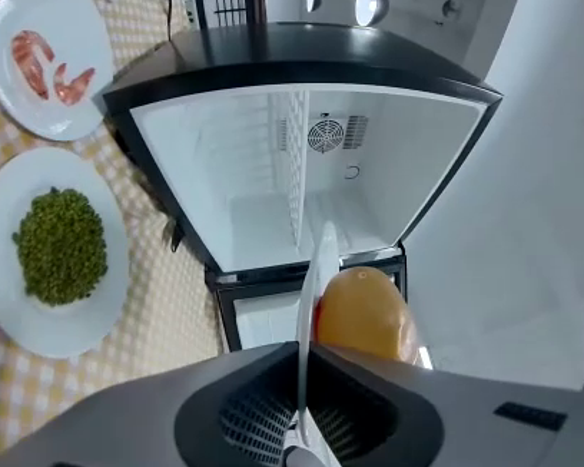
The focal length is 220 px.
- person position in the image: person not visible
